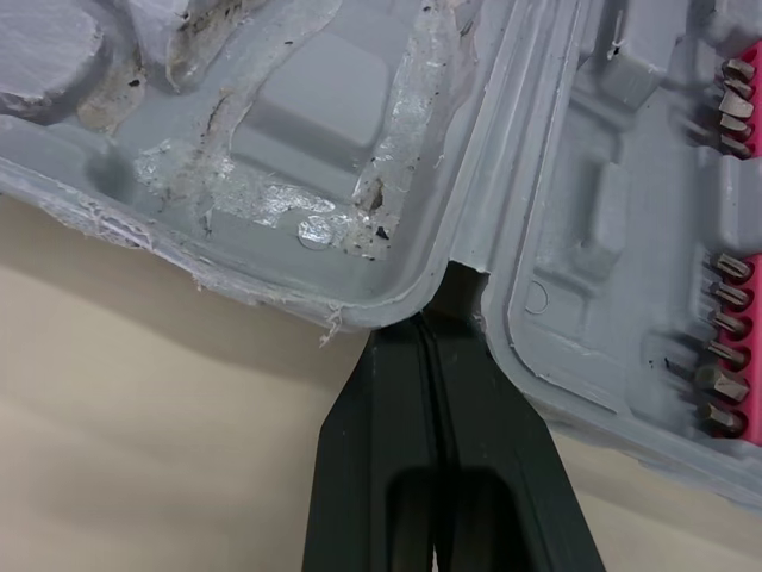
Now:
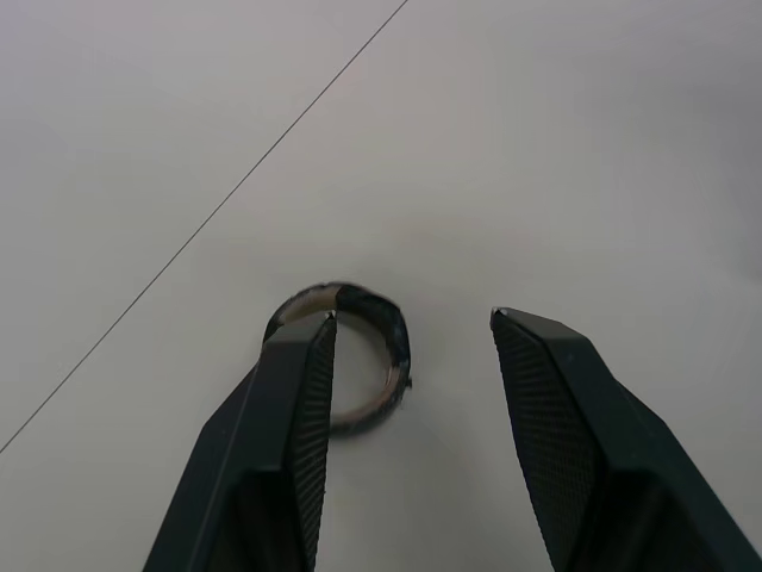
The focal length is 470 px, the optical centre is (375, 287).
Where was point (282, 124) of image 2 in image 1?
out of view
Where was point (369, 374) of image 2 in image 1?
out of view
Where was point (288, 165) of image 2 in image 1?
out of view
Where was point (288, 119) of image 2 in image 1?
out of view
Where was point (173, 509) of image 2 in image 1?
on the gripper
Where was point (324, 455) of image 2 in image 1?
on the gripper
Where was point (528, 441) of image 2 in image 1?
on the gripper
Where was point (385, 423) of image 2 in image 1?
out of view
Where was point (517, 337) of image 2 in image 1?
on the gripper
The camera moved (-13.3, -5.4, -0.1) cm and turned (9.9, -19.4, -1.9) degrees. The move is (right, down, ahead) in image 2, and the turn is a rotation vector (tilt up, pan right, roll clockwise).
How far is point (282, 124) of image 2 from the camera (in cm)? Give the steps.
Match in image 1: out of view, so can't triangulate
Depth ~ 19.3 cm
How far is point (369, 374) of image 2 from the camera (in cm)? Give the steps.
Match in image 1: out of view, so can't triangulate
Depth ~ 12.7 cm
